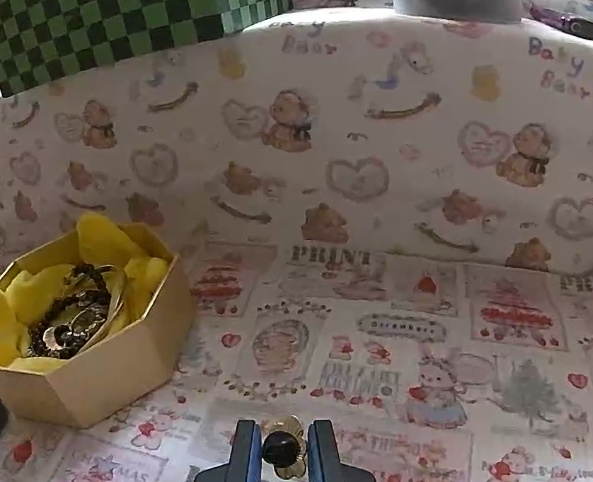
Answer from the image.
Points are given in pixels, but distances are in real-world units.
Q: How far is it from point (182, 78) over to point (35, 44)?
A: ~100 millimeters
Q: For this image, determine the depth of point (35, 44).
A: Approximately 215 millimeters.
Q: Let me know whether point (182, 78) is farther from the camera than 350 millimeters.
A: No.
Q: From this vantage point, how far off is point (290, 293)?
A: Estimated at 246 millimeters.
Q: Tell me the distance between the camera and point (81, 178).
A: The camera is 301 millimeters from point (81, 178).
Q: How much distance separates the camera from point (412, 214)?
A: Estimated at 252 millimeters.
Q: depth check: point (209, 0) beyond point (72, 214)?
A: No.
